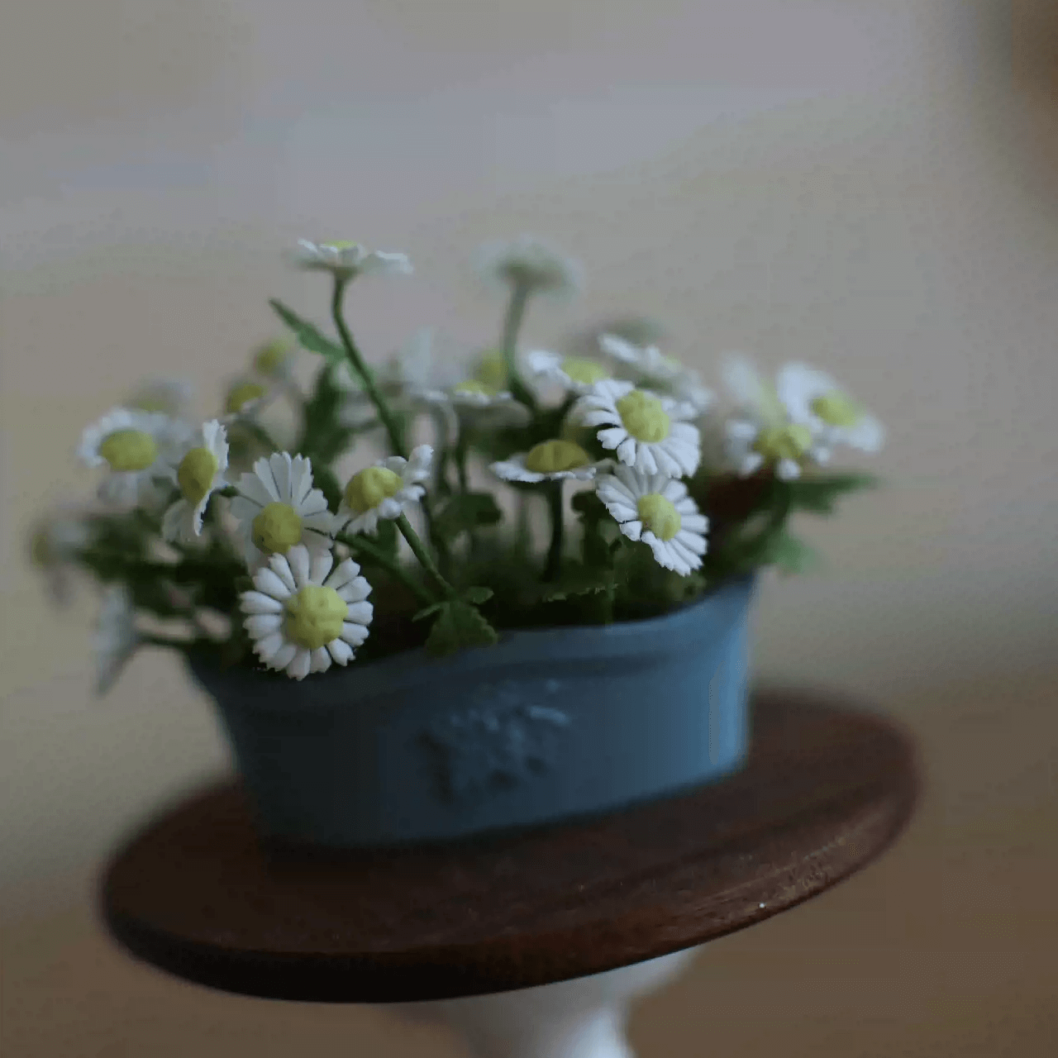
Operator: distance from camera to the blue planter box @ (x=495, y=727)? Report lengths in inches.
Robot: 4.8
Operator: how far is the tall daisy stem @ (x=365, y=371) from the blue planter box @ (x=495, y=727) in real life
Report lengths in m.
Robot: 0.028
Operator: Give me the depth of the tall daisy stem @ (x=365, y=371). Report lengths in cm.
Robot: 12.3
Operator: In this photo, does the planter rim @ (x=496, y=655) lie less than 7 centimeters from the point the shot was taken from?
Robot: No
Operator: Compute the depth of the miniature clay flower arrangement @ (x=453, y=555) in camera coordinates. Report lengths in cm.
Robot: 12.7
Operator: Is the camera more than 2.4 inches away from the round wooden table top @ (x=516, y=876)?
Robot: Yes
